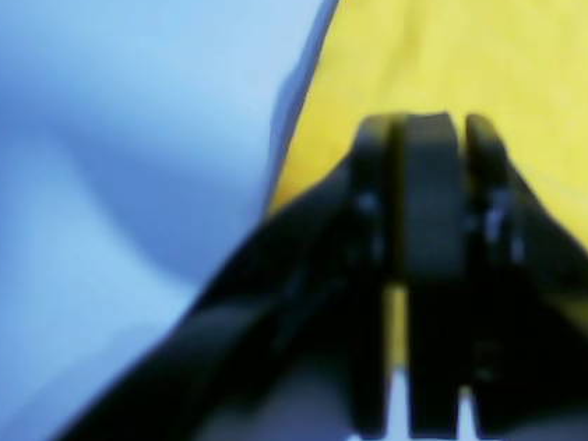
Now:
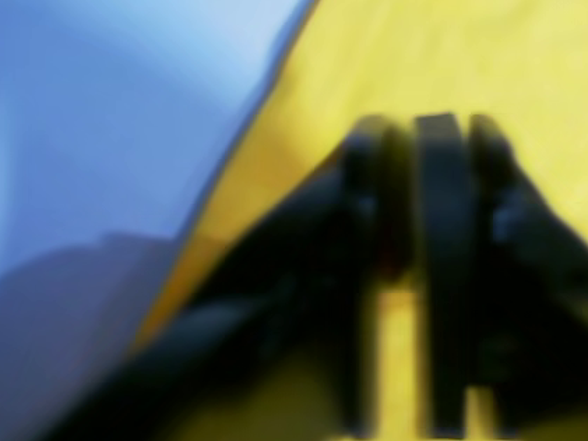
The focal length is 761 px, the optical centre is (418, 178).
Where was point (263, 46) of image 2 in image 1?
out of view
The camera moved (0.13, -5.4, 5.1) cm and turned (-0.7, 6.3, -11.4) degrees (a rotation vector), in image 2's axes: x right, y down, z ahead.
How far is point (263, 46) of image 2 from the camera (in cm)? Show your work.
In image 1: out of view, so can't triangulate
Depth ~ 20.4 cm
